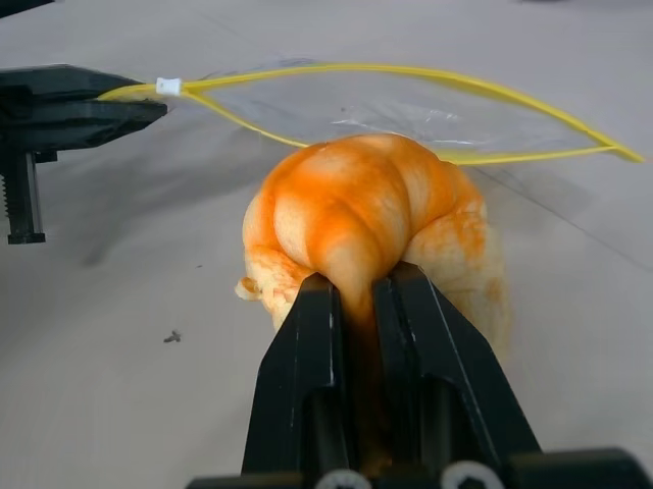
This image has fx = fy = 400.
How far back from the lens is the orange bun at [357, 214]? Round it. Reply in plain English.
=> From the viewpoint of this photo, the orange bun at [357, 214] is 8 centimeters away.
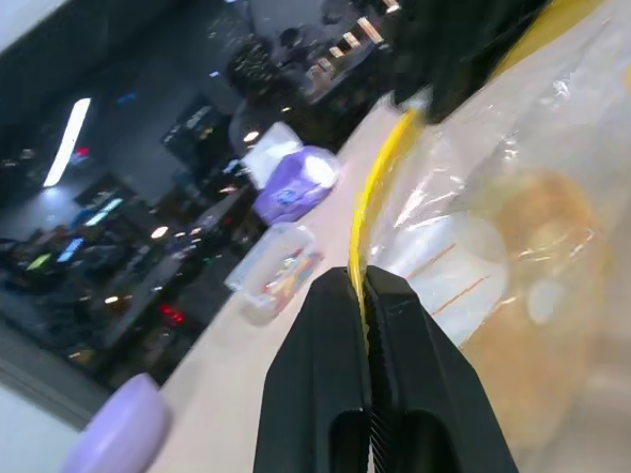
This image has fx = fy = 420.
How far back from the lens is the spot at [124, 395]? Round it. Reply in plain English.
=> From the viewpoint of this photo, the spot at [124, 395] is 50 centimeters away.
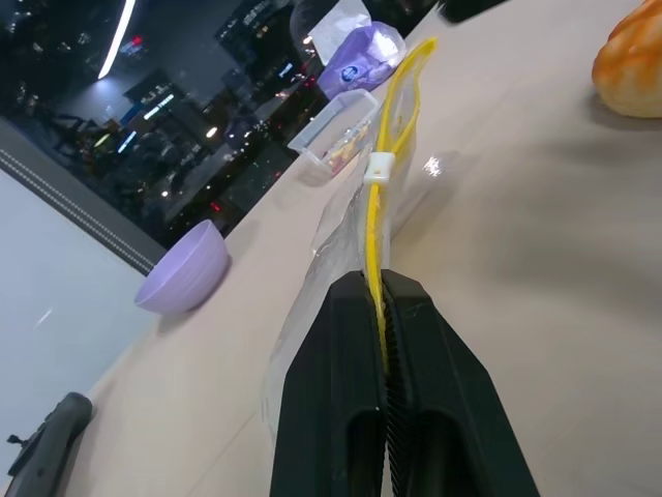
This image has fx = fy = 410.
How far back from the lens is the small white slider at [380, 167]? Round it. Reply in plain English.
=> From the viewpoint of this photo, the small white slider at [380, 167] is 11 centimeters away.
